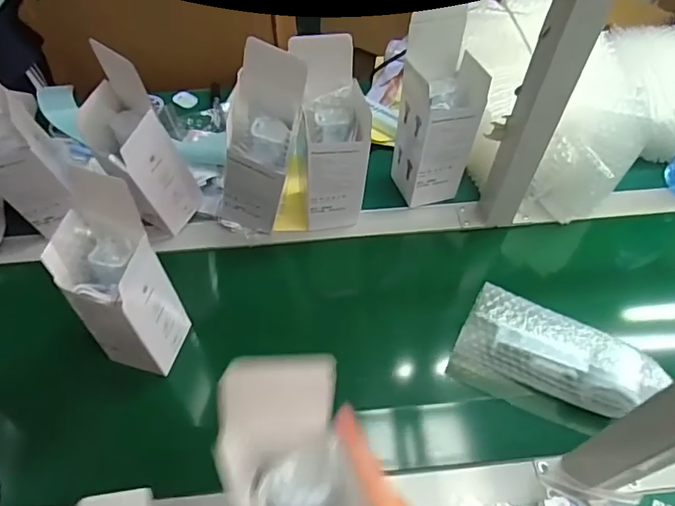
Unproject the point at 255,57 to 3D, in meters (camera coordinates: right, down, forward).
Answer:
(-0.083, -0.198, 0.521)

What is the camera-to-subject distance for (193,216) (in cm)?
69.8

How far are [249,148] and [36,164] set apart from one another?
9.07 inches

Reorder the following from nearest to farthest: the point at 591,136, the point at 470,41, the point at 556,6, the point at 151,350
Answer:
the point at 556,6 → the point at 151,350 → the point at 591,136 → the point at 470,41

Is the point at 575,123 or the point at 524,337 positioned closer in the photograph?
the point at 524,337

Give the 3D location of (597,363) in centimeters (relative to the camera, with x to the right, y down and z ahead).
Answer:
(26.6, 11.3, 53.6)

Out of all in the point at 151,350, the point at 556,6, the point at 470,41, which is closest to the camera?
the point at 556,6

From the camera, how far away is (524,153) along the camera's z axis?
1.973 feet

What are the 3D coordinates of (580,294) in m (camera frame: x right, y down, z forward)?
(0.487, 0.084, 1.052)

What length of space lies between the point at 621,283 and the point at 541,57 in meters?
0.630

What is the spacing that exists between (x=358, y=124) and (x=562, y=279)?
63.4cm

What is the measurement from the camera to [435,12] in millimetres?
575

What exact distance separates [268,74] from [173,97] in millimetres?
388

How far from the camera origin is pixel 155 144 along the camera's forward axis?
0.571m

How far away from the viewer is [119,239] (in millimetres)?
476

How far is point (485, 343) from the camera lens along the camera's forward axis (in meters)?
0.563

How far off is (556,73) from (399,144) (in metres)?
0.233

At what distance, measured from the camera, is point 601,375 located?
0.534 metres

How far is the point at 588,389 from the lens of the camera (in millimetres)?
544

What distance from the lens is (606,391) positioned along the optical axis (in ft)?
1.764

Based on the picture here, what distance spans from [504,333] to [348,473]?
288 millimetres

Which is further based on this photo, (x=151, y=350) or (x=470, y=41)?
(x=470, y=41)

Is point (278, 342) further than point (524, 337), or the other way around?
point (278, 342)
